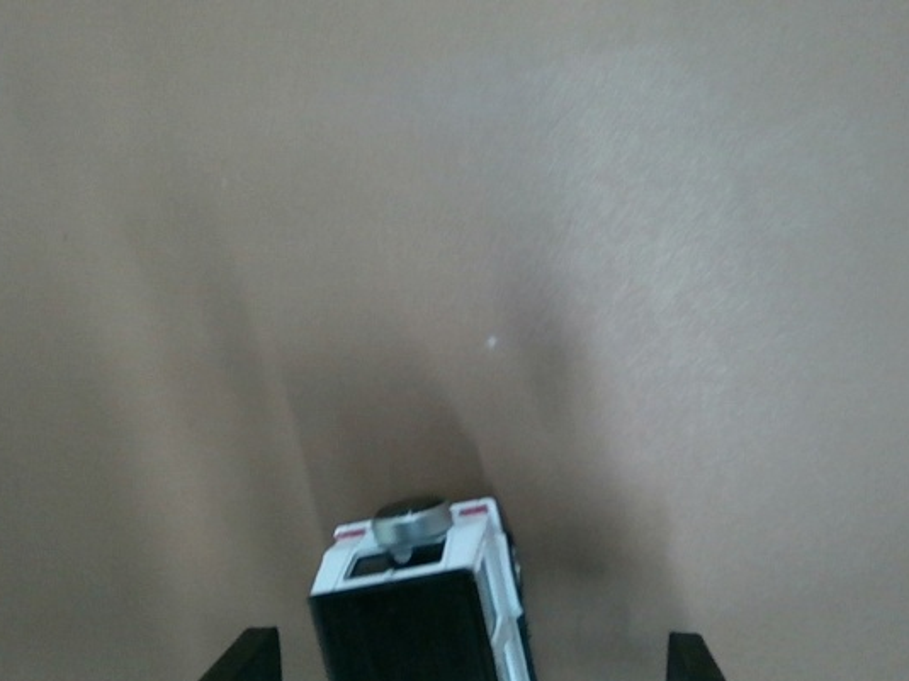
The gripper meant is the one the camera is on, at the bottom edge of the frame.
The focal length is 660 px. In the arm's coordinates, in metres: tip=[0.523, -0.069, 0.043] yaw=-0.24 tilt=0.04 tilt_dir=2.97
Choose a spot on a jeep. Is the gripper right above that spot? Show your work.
Jeep: at (429, 656)
Where the gripper would land: (481, 646)
Error right in the image: about -0.014 m
Error up in the image: about -0.002 m
Image right, in the arm's axes = (cos(yaw), sin(yaw)) = (cos(-0.24), sin(-0.24)) = (0.971, -0.238)
Image up, in the arm's axes = (-sin(yaw), cos(yaw)) = (0.238, 0.971)
Move = error right * image right + error up * image up = -0.014 * (0.971, -0.238) + (-0.002) * (0.238, 0.971) = (-0.014, 0.001) m
New position = tip + move = (0.523, -0.069) + (-0.014, 0.001) = (0.509, -0.068) m
Distance to move = sqrt((-0.014)^2 + 0.001^2) = 0.014 m
Lined up (within 0.02 m)? 0.014 < 0.02, so yes
